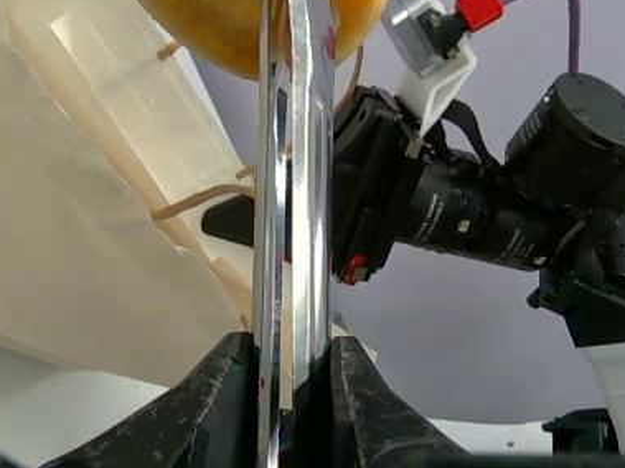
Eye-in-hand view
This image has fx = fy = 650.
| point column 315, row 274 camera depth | 0.132 m |
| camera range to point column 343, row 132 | 0.353 m |
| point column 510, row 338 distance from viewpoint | 0.852 m |
